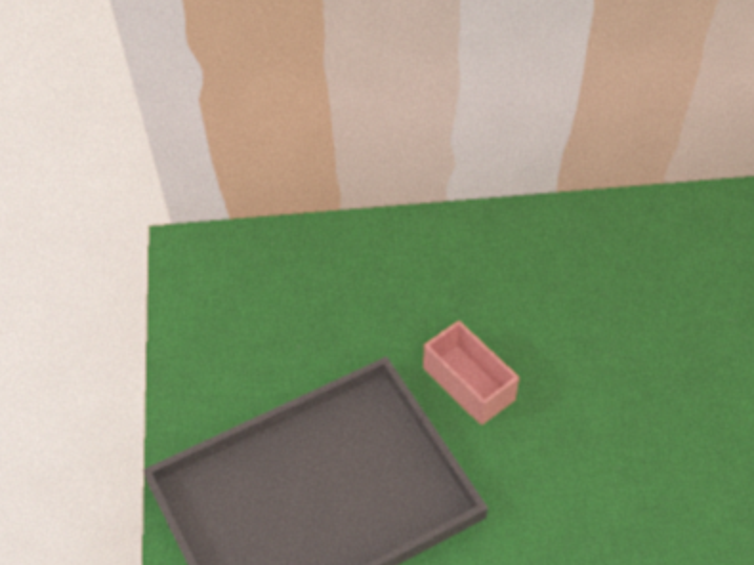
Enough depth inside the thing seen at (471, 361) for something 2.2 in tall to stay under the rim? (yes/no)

No.

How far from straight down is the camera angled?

38°.

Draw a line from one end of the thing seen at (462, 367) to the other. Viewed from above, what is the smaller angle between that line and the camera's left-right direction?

51°.

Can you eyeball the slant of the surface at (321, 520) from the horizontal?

0°.

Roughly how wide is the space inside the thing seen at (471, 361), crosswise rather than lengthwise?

1.5 in.

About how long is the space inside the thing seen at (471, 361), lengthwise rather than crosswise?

3.1 in.

